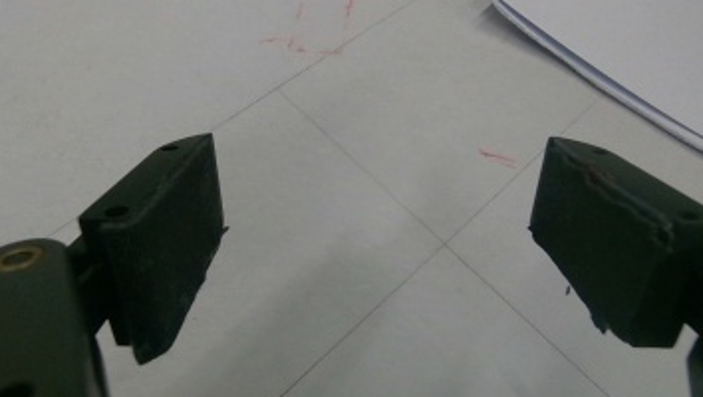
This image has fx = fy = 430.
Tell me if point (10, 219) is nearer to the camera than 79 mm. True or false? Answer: false
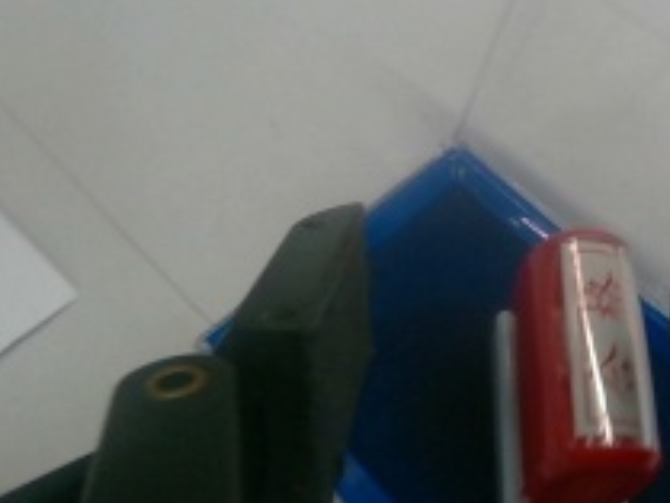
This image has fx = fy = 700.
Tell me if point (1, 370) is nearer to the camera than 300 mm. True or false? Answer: true
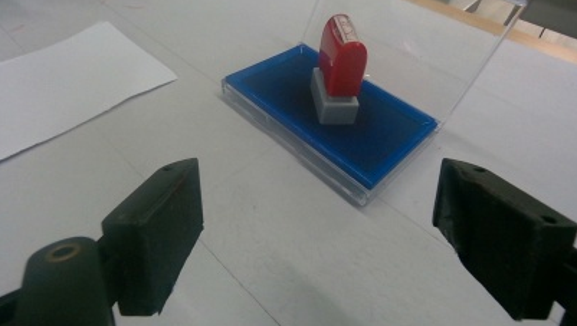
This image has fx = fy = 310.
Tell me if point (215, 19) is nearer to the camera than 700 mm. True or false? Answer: true
